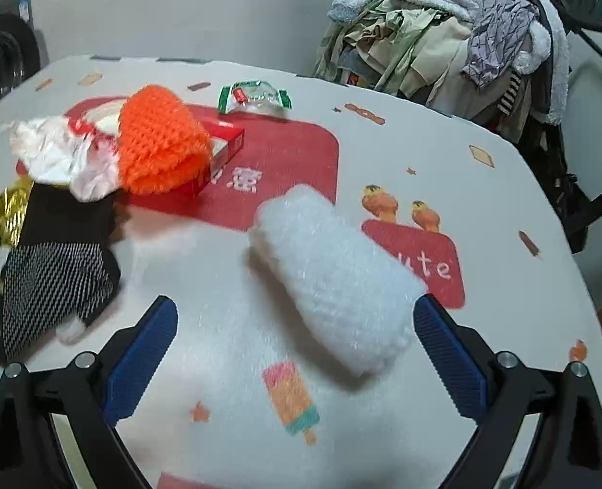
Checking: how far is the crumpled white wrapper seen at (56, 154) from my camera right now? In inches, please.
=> That's 5.7 inches.
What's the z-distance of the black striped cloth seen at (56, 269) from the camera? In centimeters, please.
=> Estimated at 14.5 centimeters.
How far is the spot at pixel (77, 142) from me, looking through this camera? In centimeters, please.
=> The camera is 16.2 centimeters from the spot at pixel (77, 142).
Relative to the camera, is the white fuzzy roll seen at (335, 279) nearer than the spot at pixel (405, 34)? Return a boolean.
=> true
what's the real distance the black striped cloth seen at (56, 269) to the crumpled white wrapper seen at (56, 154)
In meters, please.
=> Close to 0.079 meters.
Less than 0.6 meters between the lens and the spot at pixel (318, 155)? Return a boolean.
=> true
